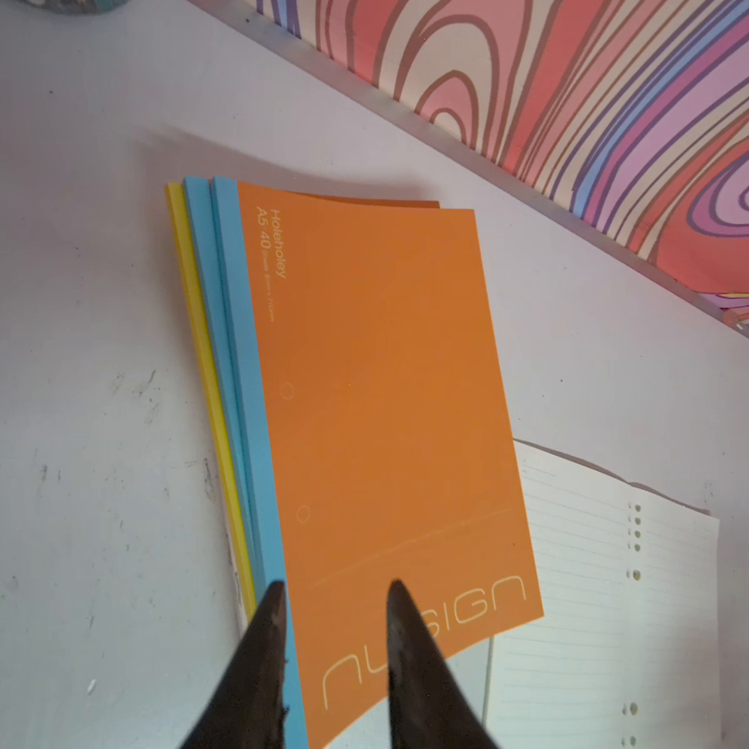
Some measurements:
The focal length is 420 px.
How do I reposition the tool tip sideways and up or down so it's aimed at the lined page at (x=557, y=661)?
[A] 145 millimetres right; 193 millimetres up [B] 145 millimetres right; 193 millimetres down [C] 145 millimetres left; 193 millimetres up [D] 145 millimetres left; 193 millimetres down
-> B
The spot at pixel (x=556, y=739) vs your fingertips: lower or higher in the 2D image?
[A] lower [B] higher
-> A
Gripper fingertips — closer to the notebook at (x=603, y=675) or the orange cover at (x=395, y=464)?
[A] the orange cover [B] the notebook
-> A
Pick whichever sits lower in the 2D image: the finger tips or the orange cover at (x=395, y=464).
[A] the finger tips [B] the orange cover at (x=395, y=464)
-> A
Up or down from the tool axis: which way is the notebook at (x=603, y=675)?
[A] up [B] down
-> B
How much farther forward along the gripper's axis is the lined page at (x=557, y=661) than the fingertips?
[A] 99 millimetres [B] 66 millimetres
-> A
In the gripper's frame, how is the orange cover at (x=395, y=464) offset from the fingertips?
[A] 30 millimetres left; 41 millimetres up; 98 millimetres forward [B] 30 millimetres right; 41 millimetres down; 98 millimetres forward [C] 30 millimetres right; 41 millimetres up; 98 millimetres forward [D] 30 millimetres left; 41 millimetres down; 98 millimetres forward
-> B
